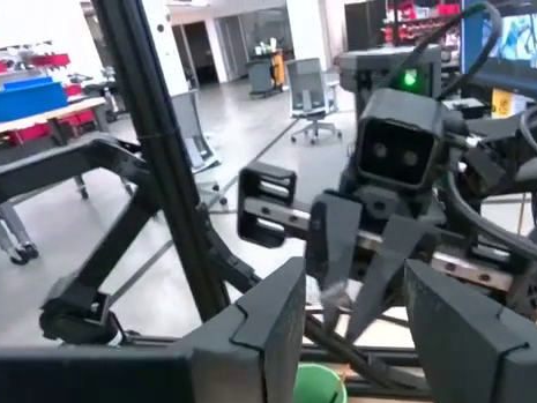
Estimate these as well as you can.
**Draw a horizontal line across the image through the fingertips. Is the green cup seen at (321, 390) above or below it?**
below

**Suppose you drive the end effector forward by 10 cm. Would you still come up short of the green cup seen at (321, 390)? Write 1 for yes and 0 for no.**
1

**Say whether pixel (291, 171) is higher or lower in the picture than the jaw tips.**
higher

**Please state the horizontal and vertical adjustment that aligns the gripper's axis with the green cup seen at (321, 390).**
left: 11 mm / down: 274 mm

